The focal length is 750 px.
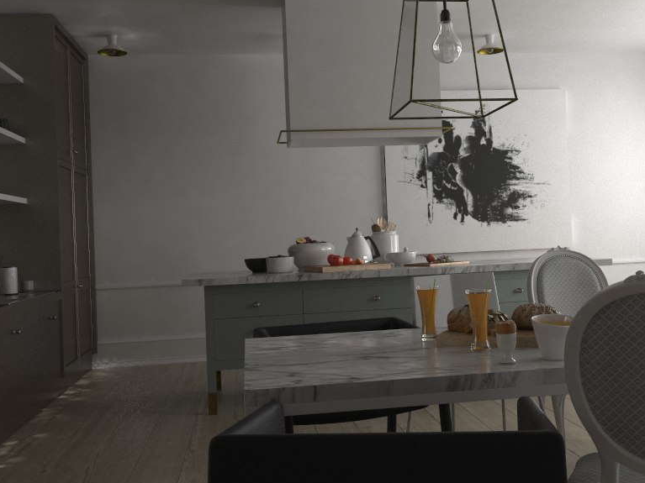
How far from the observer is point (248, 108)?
19.2ft

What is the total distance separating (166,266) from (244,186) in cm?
85

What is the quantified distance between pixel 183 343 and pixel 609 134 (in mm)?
3877

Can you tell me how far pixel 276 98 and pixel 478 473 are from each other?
4.99 m

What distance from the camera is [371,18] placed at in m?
4.34

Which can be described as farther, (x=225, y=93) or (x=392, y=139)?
(x=225, y=93)

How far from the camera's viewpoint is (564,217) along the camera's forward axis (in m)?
6.07

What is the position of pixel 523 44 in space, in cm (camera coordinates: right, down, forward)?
(159, -156, 580)

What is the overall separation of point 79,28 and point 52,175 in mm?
1071

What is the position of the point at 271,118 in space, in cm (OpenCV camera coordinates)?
(-40, -97, 587)

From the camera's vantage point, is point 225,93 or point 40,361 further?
point 225,93

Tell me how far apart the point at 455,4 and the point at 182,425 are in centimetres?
304

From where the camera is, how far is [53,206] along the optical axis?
4.69 metres

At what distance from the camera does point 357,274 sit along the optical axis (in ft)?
13.0

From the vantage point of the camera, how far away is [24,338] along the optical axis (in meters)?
3.95

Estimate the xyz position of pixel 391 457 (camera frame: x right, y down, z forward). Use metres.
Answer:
(0.11, 0.34, 1.18)

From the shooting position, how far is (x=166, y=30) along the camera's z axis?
16.8 ft

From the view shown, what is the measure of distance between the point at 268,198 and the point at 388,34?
1934 millimetres

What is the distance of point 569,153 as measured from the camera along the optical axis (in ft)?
20.1

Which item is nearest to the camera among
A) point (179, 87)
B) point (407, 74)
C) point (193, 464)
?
point (407, 74)

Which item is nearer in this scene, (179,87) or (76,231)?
(76,231)

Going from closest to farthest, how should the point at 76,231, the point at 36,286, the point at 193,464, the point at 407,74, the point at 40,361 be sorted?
the point at 407,74
the point at 193,464
the point at 40,361
the point at 36,286
the point at 76,231

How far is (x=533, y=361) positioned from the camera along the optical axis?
5.95 ft
